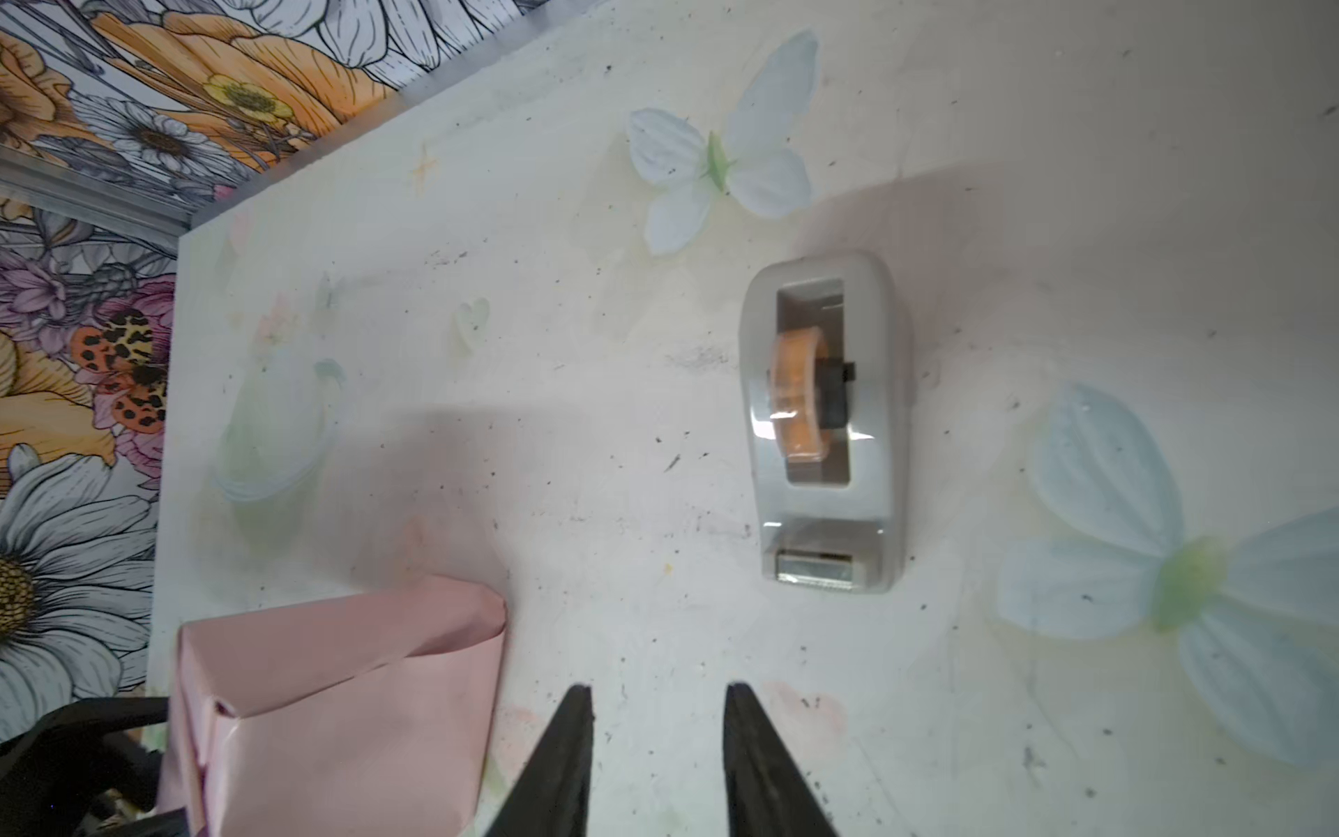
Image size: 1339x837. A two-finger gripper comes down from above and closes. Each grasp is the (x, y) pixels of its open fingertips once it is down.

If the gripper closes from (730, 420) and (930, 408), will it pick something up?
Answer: Yes

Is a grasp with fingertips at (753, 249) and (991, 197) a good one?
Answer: No

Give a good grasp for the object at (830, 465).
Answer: [[727, 430], [933, 425]]

